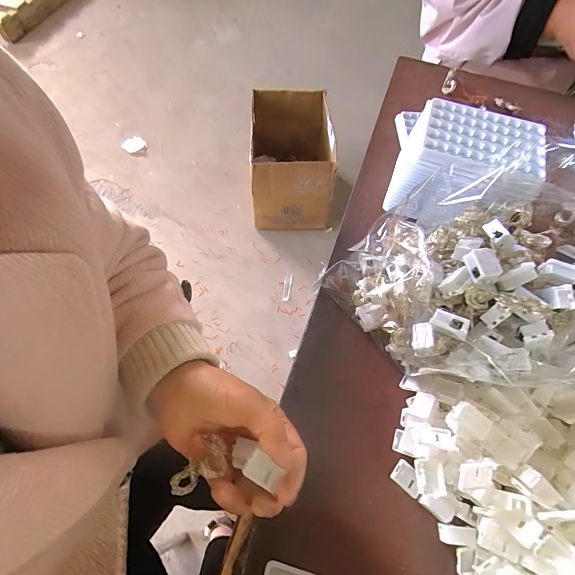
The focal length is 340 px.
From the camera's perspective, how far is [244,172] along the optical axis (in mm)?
1374

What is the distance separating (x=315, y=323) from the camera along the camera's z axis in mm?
357

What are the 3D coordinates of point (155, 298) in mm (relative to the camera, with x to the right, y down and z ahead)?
(-129, 11, 331)

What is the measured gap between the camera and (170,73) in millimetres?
1707

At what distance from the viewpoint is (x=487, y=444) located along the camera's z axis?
0.269 m

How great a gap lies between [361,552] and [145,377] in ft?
0.741

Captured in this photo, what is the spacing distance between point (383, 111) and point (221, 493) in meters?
0.540

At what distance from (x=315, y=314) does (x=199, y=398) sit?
15.4cm

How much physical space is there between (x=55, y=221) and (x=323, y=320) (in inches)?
9.71

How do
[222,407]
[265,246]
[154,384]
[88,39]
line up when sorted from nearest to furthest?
[222,407] → [154,384] → [265,246] → [88,39]

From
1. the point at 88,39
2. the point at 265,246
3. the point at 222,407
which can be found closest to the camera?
the point at 222,407

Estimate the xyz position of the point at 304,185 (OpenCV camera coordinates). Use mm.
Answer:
(54, -327, 1089)

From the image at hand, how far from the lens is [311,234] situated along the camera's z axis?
1277 millimetres

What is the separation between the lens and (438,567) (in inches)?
10.56

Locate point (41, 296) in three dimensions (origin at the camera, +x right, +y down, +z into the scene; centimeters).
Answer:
(-15.2, 0.5, 20.9)

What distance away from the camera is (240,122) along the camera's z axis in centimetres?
143.5

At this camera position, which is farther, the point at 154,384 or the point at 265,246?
the point at 265,246

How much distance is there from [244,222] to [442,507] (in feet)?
3.691

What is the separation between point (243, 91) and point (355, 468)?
1.672m

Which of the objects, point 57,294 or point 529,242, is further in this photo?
point 529,242

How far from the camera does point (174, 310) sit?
1.078ft

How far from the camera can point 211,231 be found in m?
1.267

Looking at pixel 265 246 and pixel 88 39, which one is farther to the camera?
pixel 88 39
